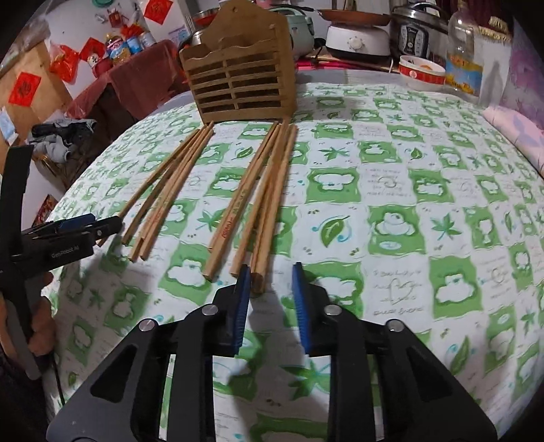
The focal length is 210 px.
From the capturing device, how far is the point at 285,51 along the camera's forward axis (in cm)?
20.1

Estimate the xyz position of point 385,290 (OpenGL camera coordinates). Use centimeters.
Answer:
(6.6, -4.3, -10.5)

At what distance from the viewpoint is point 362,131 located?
0.697 feet

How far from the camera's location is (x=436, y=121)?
0.214m

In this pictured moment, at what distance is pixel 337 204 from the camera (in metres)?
0.152

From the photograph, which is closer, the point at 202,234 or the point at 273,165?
the point at 202,234

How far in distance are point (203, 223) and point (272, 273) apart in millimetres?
74

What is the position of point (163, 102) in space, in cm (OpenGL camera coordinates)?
(-96.8, 102.3, -147.4)

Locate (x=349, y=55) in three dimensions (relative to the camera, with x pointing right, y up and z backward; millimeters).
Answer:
(236, 503, -472)

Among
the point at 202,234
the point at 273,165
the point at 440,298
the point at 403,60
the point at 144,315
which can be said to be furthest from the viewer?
the point at 403,60

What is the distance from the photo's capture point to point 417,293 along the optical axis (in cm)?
9.8

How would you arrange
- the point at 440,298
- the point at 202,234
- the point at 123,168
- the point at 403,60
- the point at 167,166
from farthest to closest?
the point at 403,60
the point at 123,168
the point at 167,166
the point at 202,234
the point at 440,298

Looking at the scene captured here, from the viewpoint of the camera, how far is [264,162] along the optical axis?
0.202m

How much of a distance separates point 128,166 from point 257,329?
0.309 metres

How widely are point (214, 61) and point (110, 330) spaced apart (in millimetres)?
309

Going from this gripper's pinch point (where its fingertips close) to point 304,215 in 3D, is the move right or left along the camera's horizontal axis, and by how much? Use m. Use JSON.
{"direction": "right", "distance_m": 0.022}

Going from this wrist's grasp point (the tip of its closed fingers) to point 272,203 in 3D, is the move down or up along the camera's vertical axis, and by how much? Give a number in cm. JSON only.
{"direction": "up", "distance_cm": 4.7}

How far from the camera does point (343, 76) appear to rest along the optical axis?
1.317 ft

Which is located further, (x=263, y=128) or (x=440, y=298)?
(x=263, y=128)

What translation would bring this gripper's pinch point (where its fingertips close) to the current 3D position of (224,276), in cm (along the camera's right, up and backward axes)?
(-3.3, -0.2, -0.3)

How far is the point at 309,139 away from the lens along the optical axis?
21.7cm

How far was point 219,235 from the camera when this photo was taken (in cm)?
15.0

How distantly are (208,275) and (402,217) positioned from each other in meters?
0.143

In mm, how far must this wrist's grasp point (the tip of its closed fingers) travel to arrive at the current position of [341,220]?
60

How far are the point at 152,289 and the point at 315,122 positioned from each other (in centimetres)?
25.0

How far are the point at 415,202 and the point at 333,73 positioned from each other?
17.84 inches

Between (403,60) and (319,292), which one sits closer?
(319,292)
